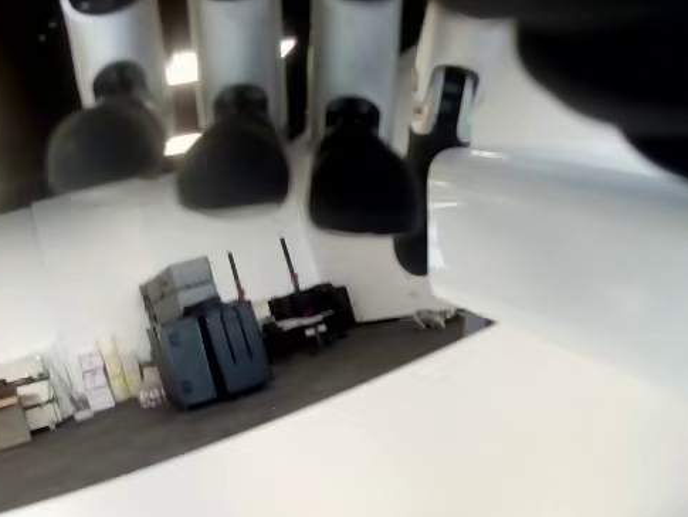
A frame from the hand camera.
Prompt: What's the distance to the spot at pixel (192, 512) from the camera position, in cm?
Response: ~34.5 cm.

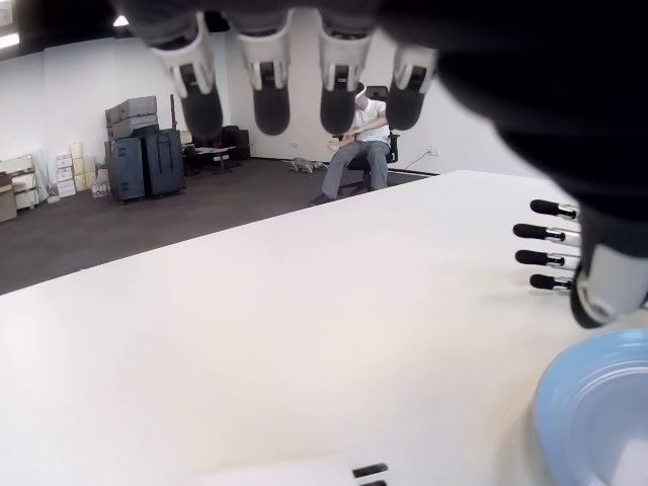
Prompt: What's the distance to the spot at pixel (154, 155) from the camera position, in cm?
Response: ~408.5 cm.

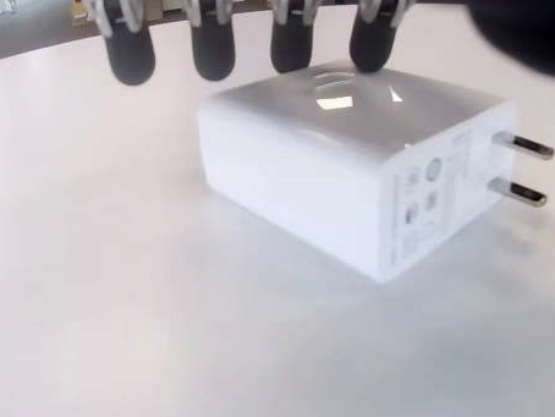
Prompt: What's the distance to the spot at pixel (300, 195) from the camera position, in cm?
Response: ~10.5 cm.

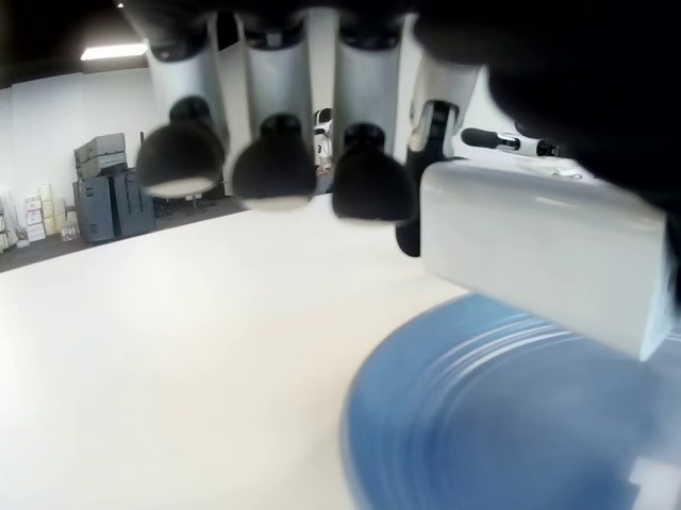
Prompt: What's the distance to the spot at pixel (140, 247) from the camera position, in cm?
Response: ~46.9 cm.

